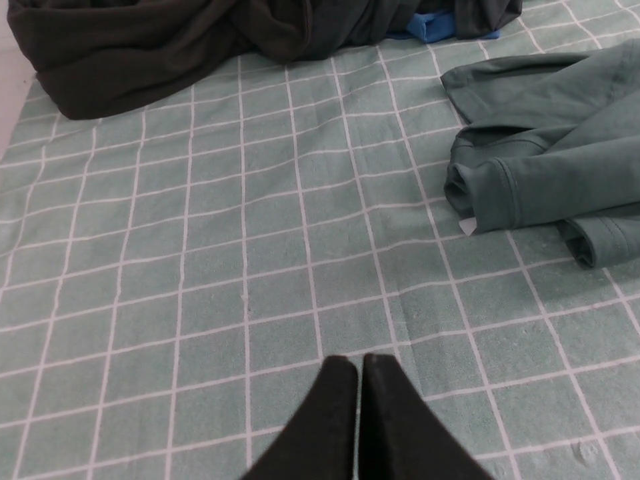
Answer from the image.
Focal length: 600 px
(1) Range to the small white label near (467,227) (cm)?
Solution: approx. 41.5 cm
(2) Range to pixel (505,393) (cm)?
Solution: approx. 34.4 cm
(3) Range to pixel (333,297) (cm)?
Solution: approx. 41.3 cm
(4) Range to pixel (351,446) (cm)?
Solution: approx. 8.5 cm
(5) Range to pixel (464,97) (cm)?
Solution: approx. 52.3 cm
